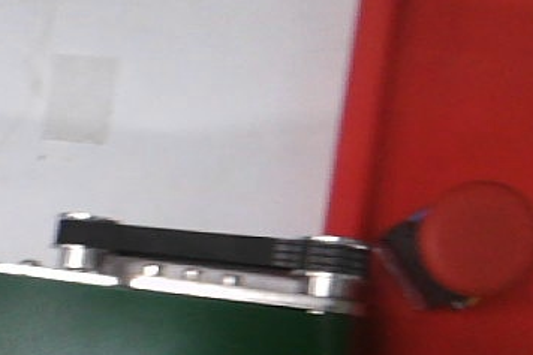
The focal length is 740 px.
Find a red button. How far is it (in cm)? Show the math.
Location: (478, 238)
Endpoints: (478, 181), (478, 295)
Span in pixels = 295 − 181 = 114 px
Real span ≈ 3.7 cm
Distance from the camera = focal length × real span / span in pixels = 740 × 3.7 / 114 = 24.0 cm
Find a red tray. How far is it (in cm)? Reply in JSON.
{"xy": [497, 59], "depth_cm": 32.2}
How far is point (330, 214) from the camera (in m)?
0.291
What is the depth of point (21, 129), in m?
0.341
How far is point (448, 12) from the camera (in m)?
0.326
